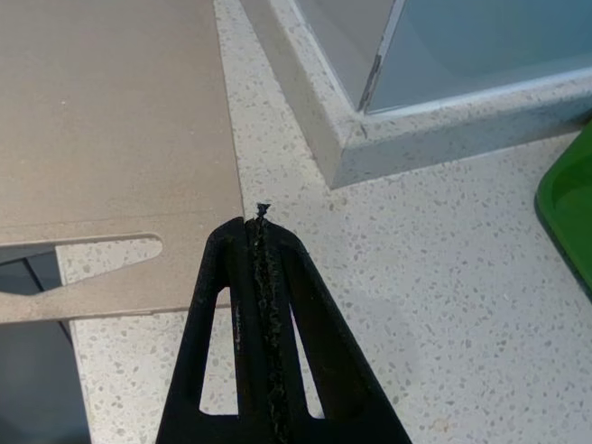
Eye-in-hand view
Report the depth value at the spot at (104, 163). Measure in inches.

About 13.8 in from the camera.

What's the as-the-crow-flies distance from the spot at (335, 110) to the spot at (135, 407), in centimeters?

Around 19.5 cm, point to point.

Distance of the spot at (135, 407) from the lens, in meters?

About 0.283 m.

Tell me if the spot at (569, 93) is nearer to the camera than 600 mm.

Yep.

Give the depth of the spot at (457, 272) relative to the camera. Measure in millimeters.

Depth: 351 mm.

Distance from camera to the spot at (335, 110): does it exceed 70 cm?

Nope.

